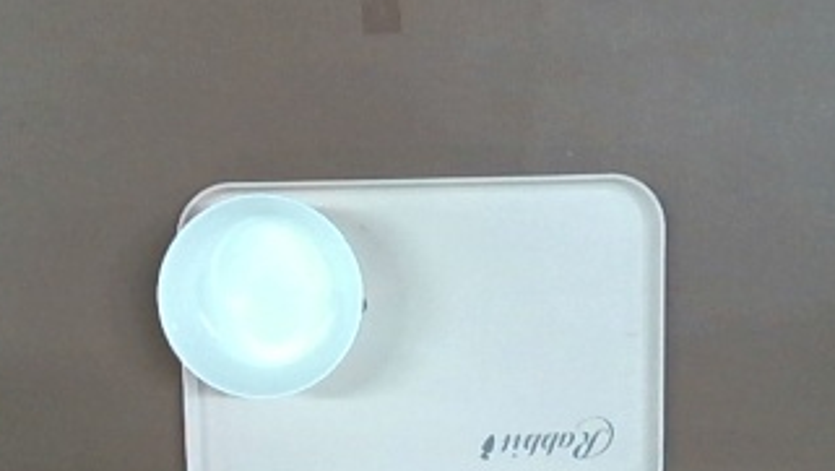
(1) I'd like to know the width of the bowl at pixel [258, 284]. Answer in cm.
Solution: Roughly 12.0 cm
(2) How much distance separates the camera from the bowl at pixel [258, 284]? Answer in cm.
Solution: Roughly 62.1 cm
